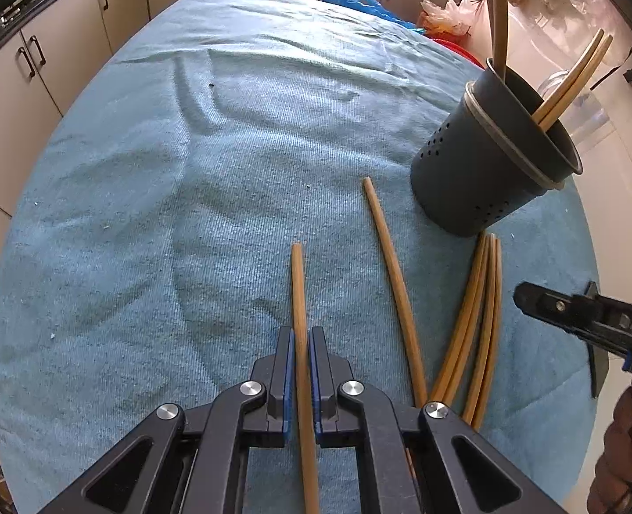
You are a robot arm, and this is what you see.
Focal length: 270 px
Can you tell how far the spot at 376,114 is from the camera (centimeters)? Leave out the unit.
19.1

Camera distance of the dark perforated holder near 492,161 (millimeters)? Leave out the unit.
111

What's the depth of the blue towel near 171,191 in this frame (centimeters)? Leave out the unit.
13.2

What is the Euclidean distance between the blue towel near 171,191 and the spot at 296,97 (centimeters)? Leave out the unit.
11.5

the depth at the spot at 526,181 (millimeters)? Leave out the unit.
104

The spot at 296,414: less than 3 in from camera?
No

